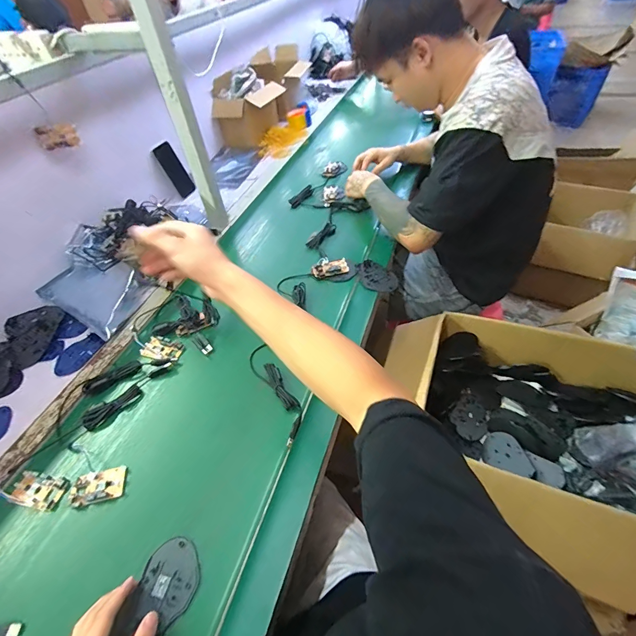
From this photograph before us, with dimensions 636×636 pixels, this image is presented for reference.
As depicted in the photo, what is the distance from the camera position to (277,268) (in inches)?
33.62

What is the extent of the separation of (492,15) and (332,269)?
1257 millimetres

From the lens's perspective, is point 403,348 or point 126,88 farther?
point 126,88

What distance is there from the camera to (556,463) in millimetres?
648

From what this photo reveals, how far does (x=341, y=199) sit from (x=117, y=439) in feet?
2.723

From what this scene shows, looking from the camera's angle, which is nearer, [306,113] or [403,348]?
[403,348]

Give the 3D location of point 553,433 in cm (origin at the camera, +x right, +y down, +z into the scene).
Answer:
(45.8, 22.4, 67.9)

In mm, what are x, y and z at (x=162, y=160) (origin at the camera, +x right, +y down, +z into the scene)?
(-503, -510, 1126)

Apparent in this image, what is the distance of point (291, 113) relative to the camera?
1.514 meters

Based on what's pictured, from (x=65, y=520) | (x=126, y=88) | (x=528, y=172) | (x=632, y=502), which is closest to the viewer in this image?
(x=65, y=520)

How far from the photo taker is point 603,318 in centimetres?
119.0

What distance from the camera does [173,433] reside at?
1.966 feet

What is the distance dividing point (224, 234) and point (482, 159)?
2.182ft

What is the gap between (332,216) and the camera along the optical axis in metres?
0.986

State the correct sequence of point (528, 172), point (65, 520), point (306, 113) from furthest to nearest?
point (306, 113) > point (528, 172) > point (65, 520)

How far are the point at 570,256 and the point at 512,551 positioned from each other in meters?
1.830

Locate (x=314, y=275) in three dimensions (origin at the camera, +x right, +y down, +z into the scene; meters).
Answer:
(-0.008, -0.098, 0.812)

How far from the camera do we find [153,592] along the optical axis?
438 mm

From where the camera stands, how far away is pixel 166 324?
2.419 ft

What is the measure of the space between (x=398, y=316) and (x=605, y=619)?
2.654 ft

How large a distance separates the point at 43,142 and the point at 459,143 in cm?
90.0

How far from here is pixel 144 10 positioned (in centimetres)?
63.0

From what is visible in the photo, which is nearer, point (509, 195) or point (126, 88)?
point (509, 195)
